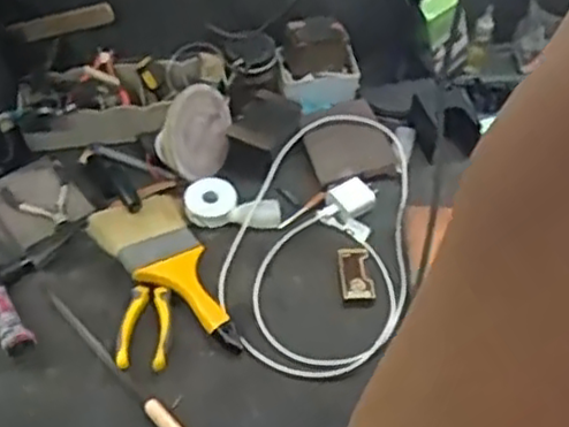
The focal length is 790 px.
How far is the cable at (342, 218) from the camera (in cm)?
93.2
